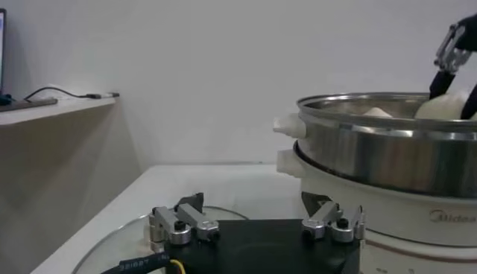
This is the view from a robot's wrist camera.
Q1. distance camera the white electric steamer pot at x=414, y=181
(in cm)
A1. 23.0 centimeters

